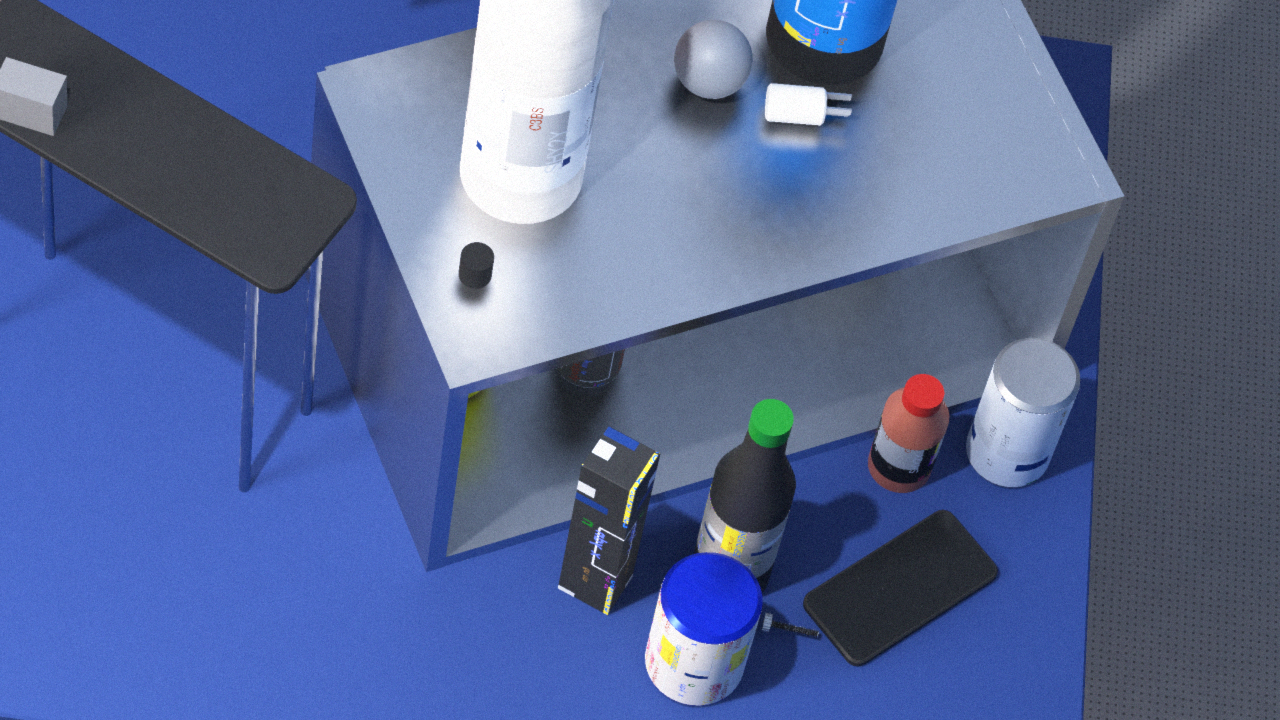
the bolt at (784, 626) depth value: 2.9 m
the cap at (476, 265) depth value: 2.7 m
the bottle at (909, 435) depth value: 2.9 m
